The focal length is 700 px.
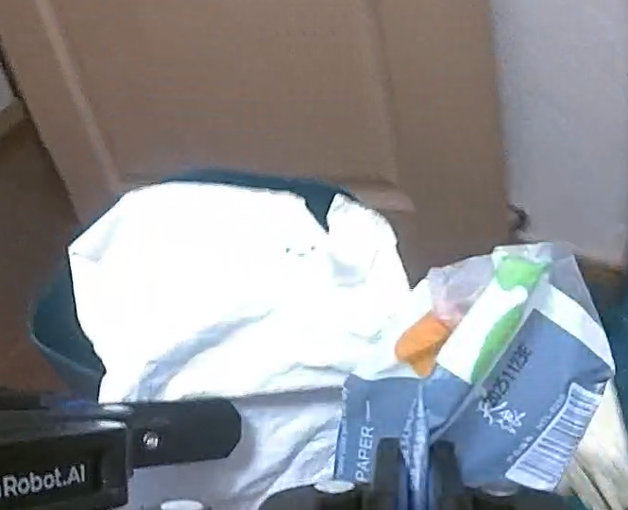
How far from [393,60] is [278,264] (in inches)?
25.38

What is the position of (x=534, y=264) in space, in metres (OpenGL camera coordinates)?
(0.045, -0.002, -0.140)

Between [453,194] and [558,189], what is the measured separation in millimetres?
161

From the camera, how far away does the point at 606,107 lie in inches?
31.86

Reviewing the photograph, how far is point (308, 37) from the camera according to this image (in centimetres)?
84.4

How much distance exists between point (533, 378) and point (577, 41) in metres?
0.753

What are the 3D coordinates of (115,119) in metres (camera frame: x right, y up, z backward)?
(-0.316, 0.213, -1.068)

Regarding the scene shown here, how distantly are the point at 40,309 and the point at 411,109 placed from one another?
517mm

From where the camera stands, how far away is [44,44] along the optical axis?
3.315ft

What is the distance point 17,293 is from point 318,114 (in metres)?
0.869

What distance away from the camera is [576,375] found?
5.42 inches

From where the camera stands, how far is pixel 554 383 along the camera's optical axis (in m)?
0.137

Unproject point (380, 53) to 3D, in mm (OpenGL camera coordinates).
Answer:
(75, 242, -820)

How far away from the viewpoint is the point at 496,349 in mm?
137

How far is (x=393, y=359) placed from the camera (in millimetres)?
156

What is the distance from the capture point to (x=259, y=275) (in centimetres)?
22.3

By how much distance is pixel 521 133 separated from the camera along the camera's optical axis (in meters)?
0.916

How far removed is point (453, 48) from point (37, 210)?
127.6cm
